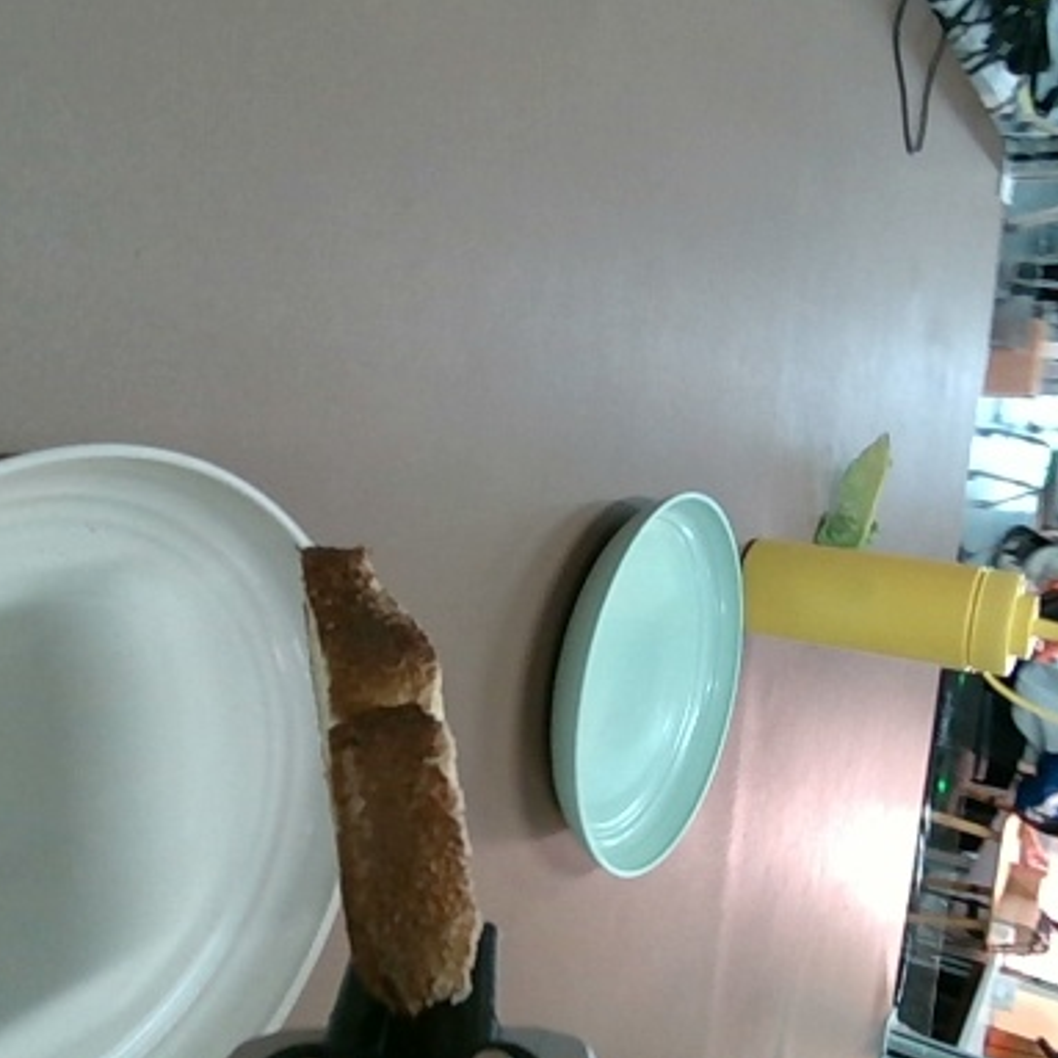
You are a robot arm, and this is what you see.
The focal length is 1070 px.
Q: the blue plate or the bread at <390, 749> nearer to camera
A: the bread
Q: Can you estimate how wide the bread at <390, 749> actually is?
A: 1.6 centimeters
